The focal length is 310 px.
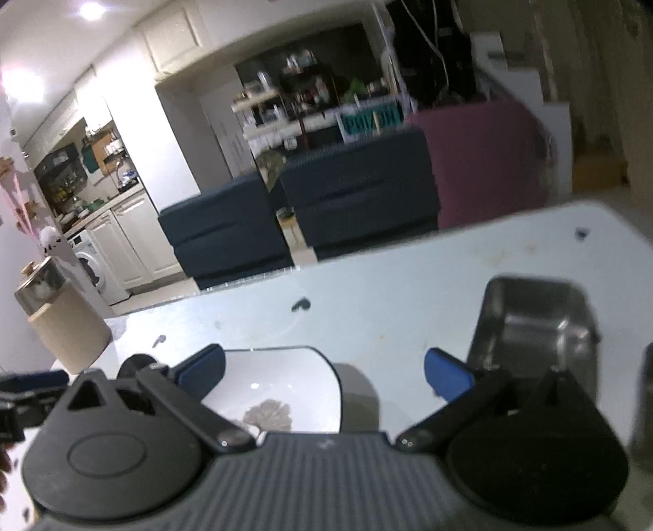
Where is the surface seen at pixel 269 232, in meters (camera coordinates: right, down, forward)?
(-0.158, -0.093, 0.851)

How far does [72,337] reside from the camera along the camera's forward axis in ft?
1.38

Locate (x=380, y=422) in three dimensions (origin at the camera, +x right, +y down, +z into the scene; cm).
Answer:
(4.8, 13.7, 24.3)

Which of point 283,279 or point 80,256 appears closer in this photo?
point 283,279

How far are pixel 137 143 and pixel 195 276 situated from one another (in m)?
1.47

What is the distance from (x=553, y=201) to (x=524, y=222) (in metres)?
1.84

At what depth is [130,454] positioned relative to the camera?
0.138 feet

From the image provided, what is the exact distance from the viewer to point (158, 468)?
4.1 cm

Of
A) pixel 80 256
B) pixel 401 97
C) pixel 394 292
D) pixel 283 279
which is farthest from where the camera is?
pixel 80 256

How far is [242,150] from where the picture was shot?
222.1cm

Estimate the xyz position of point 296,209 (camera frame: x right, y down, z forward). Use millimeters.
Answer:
(-78, -148, 804)

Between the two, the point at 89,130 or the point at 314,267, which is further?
the point at 89,130

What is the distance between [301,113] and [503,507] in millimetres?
1984

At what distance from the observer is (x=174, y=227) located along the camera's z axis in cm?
85.9

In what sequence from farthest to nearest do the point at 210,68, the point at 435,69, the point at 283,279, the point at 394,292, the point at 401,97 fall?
1. the point at 210,68
2. the point at 401,97
3. the point at 435,69
4. the point at 283,279
5. the point at 394,292

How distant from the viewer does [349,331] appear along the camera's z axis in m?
0.35

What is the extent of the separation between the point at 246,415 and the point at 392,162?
0.66 meters

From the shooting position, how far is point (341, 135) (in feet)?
5.73

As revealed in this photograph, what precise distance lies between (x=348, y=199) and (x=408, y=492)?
0.78 metres

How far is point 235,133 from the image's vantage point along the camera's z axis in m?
2.15

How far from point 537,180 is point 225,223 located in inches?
71.61

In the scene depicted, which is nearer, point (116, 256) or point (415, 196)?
point (415, 196)

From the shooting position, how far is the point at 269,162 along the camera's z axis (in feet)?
6.27
